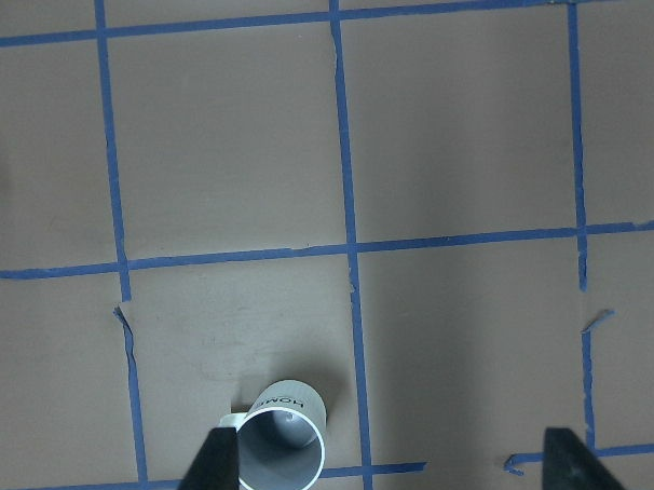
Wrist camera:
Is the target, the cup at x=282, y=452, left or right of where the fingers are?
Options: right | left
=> left
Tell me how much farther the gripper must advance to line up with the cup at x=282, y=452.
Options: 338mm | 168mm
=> 338mm
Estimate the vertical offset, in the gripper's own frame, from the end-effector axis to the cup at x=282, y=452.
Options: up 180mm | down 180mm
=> down 180mm
